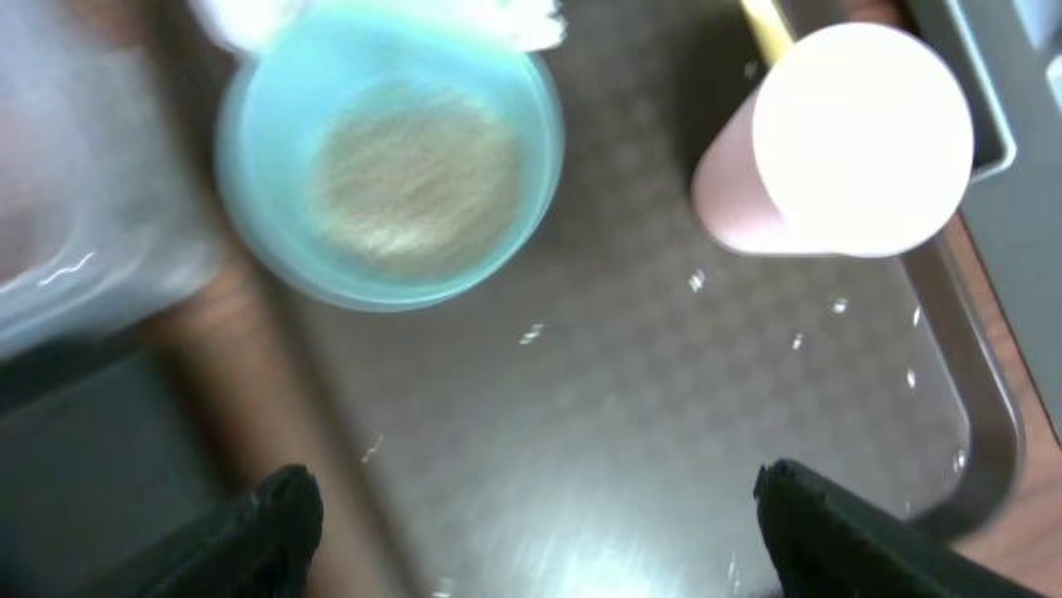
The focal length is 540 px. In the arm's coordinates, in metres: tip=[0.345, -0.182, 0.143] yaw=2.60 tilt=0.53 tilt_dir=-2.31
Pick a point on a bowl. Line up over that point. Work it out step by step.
Bowl: at (352, 50)
Spot straight below the gripper: (494, 396)
Offset right in the picture ≈ -0.059 m
Offset up in the picture ≈ 0.139 m
Picture right, in the arm's axes = (cos(yaw), sin(yaw)) = (cos(2.60), sin(2.60)) = (-0.857, 0.516)
Picture up, in the arm's axes = (-sin(yaw), cos(yaw)) = (-0.516, -0.857)
Move = offset right × picture right + offset up × picture up = -0.059 × (-0.857, 0.516) + 0.139 × (-0.516, -0.857) = (-0.021, -0.150) m
New position = tip + move = (0.345, -0.182) + (-0.021, -0.150) = (0.324, -0.332) m
Distance to move = √((-0.021)² + (-0.150)²) = 0.151 m
Lined up to begin with (within 0.02 m)? 0.151 ≥ 0.02, so no
